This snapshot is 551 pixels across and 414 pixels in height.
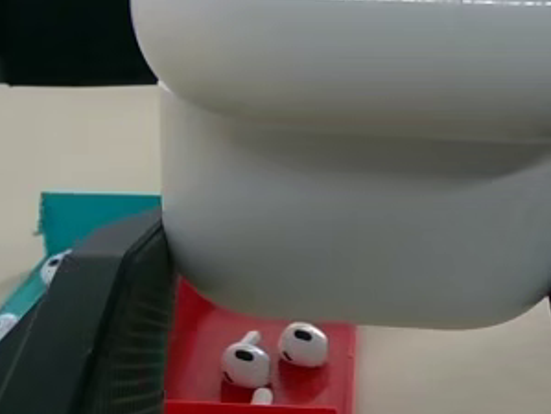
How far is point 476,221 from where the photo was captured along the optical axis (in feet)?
0.27

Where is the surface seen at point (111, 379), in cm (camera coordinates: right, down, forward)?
(-1.5, 1.6, 6.8)

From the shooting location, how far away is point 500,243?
0.270 ft

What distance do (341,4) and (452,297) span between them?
38mm

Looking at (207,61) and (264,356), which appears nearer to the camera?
(207,61)

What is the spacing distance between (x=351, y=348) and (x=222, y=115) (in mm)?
204

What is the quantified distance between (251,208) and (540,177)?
3.3cm

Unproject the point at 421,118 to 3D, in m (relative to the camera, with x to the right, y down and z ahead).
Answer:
(0.015, -0.009, 0.072)

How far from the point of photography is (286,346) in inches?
10.41

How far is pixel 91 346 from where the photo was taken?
6.6 centimetres

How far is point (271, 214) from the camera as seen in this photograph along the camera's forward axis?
83 millimetres

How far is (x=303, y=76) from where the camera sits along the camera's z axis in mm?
71

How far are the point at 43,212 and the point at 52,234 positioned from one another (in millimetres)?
12

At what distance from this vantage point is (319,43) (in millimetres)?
69

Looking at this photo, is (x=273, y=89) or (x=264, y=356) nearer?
(x=273, y=89)

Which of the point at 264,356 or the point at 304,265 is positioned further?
the point at 264,356

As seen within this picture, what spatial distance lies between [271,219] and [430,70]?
2.6cm

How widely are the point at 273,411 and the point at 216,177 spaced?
0.13 m

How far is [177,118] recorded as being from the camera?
83 mm

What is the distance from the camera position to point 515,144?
3.08 inches

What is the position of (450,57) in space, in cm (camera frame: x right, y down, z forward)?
(1.7, -1.4, 6.9)
